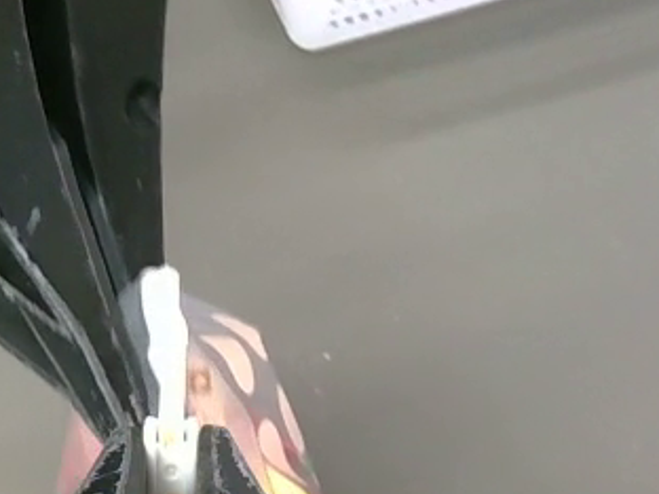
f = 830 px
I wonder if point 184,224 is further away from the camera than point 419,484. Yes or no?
Yes
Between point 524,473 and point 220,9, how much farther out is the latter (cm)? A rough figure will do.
About 15 cm.
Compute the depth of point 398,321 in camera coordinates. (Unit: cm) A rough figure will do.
Close to 47 cm.
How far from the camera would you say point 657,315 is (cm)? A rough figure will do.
Looks like 48 cm.
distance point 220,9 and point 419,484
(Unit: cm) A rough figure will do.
The distance is about 34 cm.
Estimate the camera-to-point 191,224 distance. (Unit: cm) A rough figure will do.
Around 49 cm.
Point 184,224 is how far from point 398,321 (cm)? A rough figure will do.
approx 14 cm
